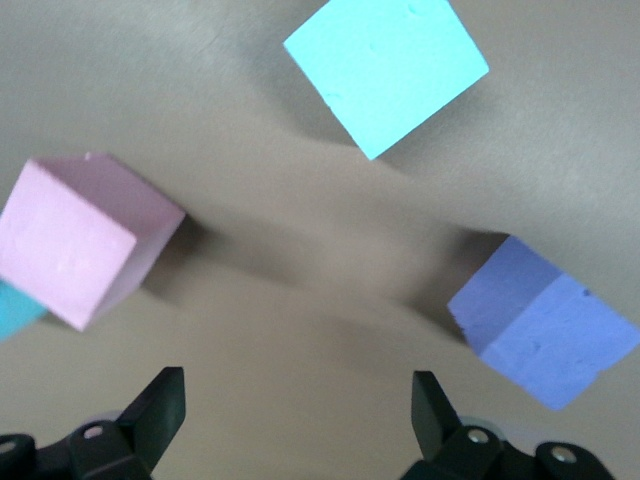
- Right or left: which direction should I push the purple block seen at (530, 320) to widen its gap from the photo's centre line?
[1] right
[2] left
- [1] right
- If the pink block seen at (85, 227) were stacked directly on top of the light blue block seen at (385, 62), which way would the pink block seen at (85, 227) have to shift sideways in the image: right or left?
[1] left
[2] right
- [2] right
- Sliding the light blue block seen at (385, 62) toward the pink block seen at (85, 227)? Push it left or right, as the camera sees it?
[1] right
[2] left
- [2] left
- Would cropping away the left half of the photo leave the purple block seen at (530, 320) in it?
[1] no
[2] yes
- [2] yes
- In a top-to-bottom list of what's in the photo, would the pink block seen at (85, 227) be placed ahead of the purple block seen at (530, 320)?
[1] yes
[2] no
- [1] yes
